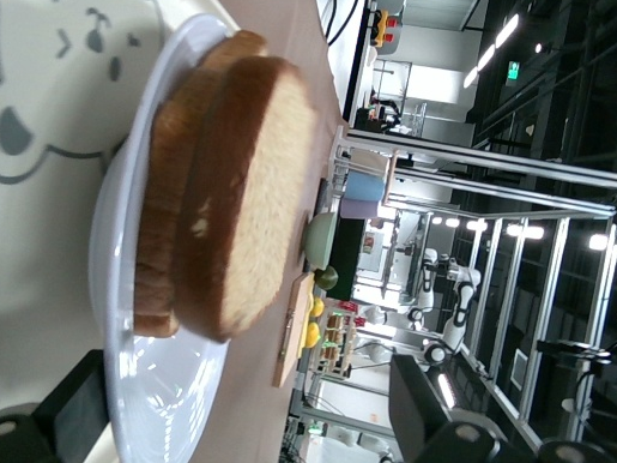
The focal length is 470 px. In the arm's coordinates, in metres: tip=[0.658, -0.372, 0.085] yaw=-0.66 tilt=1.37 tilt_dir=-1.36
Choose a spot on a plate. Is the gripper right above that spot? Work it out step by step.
Plate: pixel (161, 380)
Where the gripper would land: (32, 322)
Offset right in the image ≈ 0.014 m
Offset up in the image ≈ -0.062 m
Image right, in the arm's axes = (cos(yaw), sin(yaw)) = (cos(-0.66), sin(-0.66)) = (0.790, -0.613)
Image up, in the arm's axes = (-sin(yaw), cos(yaw)) = (0.613, 0.790)
Move = offset right · image right + offset up · image up = 0.014 · (0.790, -0.613) + (-0.062) · (0.613, 0.790) = (-0.027, -0.058) m
New position = tip + move = (0.658, -0.372) + (-0.027, -0.058) = (0.631, -0.430) m
Distance to move = √((-0.027)² + (-0.058)²) = 0.064 m
Lined up (within 0.02 m)? 0.064 ≥ 0.02, so no
